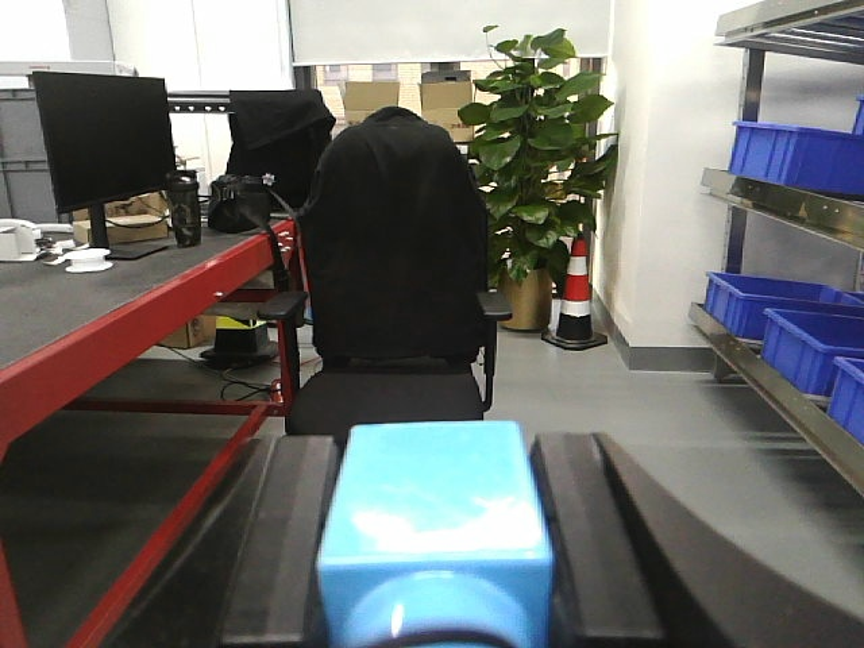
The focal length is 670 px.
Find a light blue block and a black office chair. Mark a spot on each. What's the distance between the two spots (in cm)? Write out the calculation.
Light blue block: pixel (436, 520), depth ≈ 8.4 cm
Black office chair: pixel (392, 269), depth ≈ 190.3 cm
Difference in the image plane ≈ 17.6 cm
Depth difference = 190.3 - 8.4 = 181.9 cm
Distance = √(difference in the image plane² + depth difference²) = √(17.6² + 181.9²) = 182.7 cm
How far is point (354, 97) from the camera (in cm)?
304.4
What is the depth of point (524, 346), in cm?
313.1
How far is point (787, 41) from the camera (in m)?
2.134
